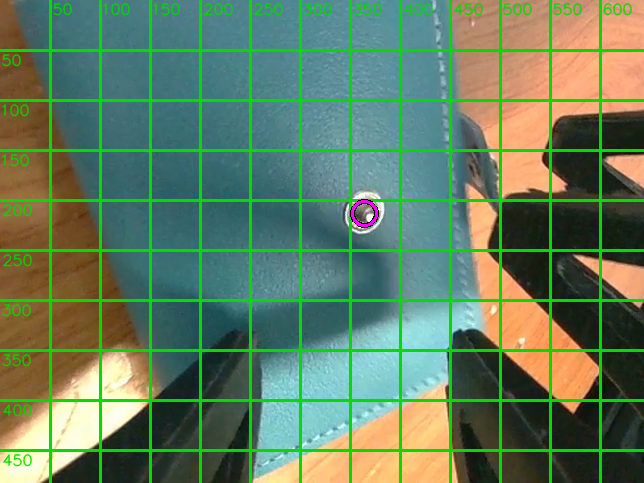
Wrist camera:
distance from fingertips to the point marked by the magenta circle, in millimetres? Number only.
29
